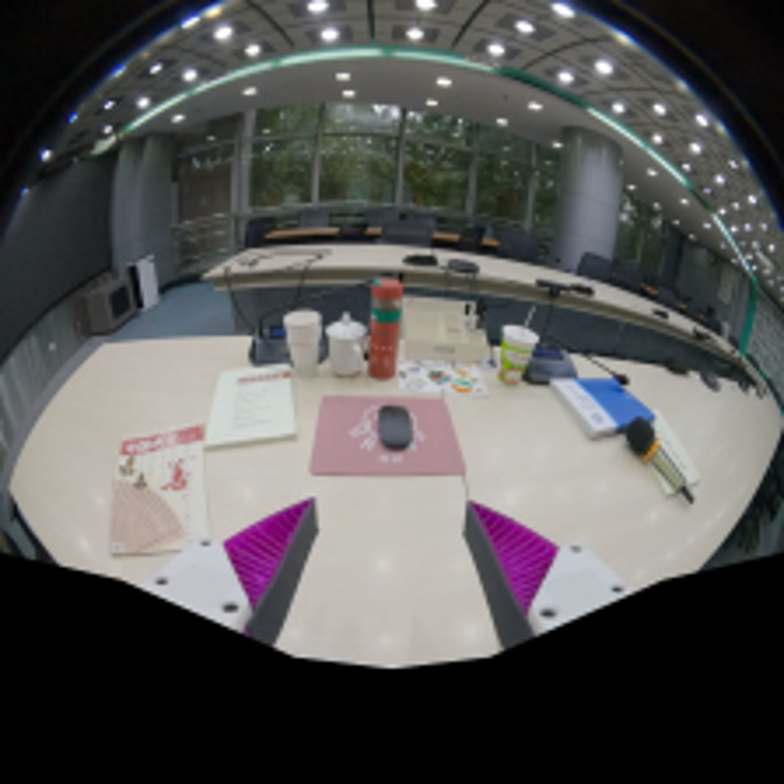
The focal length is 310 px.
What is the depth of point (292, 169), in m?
3.854
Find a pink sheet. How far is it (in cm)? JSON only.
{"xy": [348, 432], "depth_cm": 55.6}
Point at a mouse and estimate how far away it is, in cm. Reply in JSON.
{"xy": [397, 432], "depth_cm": 54.7}
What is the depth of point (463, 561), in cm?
36.0
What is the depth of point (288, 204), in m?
4.225
